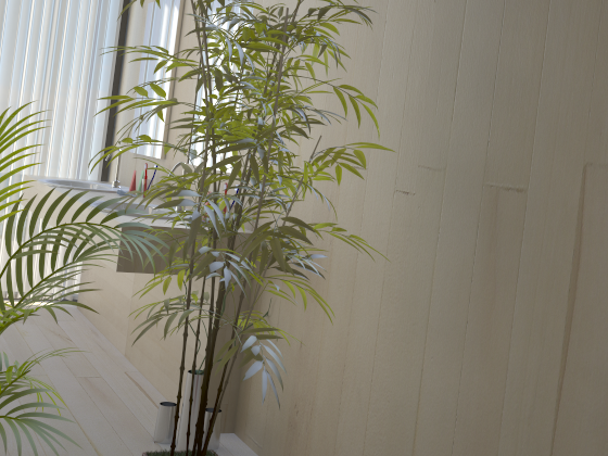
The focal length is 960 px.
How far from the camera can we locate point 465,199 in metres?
2.48

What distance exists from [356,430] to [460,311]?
65 cm

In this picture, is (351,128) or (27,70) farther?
(27,70)

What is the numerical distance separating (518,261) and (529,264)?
42mm

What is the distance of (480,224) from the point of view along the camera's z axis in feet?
7.93

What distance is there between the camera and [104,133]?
5941 mm

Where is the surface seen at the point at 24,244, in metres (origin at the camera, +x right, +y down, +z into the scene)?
(-0.65, 0.04, 2.29)

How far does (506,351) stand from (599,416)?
337 mm

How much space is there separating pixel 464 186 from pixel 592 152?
0.49 metres

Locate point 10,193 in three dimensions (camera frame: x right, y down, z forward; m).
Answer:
(-0.67, -0.08, 2.24)

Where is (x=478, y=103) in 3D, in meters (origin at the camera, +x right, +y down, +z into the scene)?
(0.45, -0.32, 2.46)

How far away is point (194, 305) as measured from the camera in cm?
251

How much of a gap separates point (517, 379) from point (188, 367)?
1.98 metres

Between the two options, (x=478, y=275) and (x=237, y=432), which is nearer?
(x=478, y=275)

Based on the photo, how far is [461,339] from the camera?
2462 mm

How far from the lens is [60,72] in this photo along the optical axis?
229 inches

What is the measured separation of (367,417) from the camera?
2.88 m

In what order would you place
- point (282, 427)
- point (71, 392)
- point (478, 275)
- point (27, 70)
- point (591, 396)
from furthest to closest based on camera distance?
point (27, 70)
point (71, 392)
point (282, 427)
point (478, 275)
point (591, 396)

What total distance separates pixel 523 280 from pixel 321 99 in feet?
4.27

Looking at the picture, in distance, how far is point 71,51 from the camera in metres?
5.80

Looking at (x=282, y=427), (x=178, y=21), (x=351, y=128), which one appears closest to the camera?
(x=351, y=128)

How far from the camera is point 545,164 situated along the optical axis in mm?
2195

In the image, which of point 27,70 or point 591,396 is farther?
point 27,70
